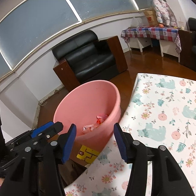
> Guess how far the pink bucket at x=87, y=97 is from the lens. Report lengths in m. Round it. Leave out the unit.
0.37
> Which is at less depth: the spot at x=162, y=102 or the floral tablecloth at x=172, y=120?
floral tablecloth at x=172, y=120
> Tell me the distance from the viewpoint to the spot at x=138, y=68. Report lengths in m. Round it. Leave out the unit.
1.24
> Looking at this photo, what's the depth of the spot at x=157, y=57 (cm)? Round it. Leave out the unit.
125
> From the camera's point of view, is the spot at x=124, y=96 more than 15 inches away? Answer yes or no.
Yes
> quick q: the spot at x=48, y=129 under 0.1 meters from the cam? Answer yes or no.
No
